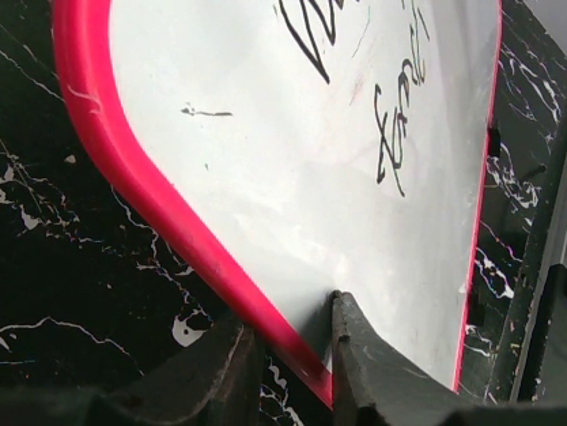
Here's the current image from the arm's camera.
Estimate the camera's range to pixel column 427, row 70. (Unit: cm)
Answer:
23.4 cm.
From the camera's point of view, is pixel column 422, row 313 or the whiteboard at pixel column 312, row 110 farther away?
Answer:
Pixel column 422, row 313.
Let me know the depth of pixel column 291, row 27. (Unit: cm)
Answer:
12.2 cm.
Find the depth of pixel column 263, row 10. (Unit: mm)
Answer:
111 mm.
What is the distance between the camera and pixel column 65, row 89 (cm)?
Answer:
7.0 cm.
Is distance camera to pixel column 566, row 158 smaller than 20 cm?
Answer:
No.
